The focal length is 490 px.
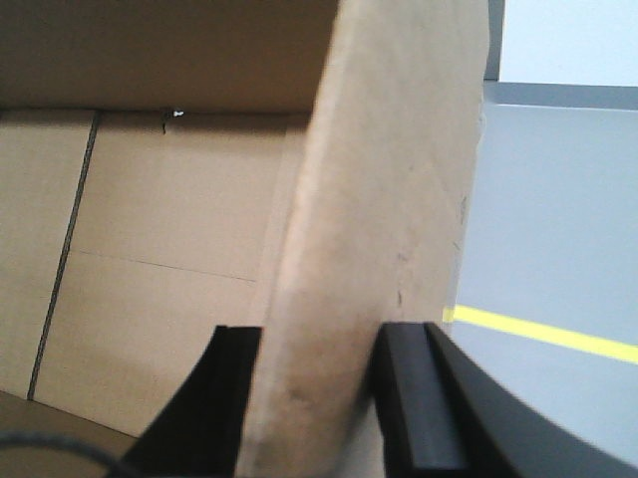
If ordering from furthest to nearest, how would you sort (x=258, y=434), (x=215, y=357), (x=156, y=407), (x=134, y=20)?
(x=156, y=407) > (x=134, y=20) > (x=215, y=357) > (x=258, y=434)

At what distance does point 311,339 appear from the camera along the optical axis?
0.082 meters

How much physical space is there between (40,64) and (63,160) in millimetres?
104

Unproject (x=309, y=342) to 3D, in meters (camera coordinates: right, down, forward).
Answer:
(-0.002, 0.020, 0.082)

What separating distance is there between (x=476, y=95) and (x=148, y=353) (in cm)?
29.6

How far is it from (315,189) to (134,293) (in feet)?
1.138

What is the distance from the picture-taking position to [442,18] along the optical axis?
137 millimetres

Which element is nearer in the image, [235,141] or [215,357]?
[215,357]

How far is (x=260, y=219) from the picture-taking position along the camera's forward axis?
1.211ft

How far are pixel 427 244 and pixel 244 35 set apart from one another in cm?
17.7

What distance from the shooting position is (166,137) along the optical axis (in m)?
0.419

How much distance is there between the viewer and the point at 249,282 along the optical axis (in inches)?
14.18

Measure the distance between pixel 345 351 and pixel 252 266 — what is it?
0.901 ft

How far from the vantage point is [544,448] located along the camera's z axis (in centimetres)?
6.6

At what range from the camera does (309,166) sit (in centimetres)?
8.7

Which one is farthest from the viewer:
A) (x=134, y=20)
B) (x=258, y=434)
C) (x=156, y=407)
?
(x=156, y=407)

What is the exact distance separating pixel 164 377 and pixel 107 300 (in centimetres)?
8.5

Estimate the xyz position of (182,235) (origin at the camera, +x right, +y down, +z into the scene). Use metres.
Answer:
(-0.107, 0.011, 0.392)

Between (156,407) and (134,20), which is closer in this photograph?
(134,20)

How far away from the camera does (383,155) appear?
107mm

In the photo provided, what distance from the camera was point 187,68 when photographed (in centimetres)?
33.0

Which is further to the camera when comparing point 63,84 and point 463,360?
point 63,84

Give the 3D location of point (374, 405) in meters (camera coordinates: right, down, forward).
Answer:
(0.012, 0.040, 0.110)
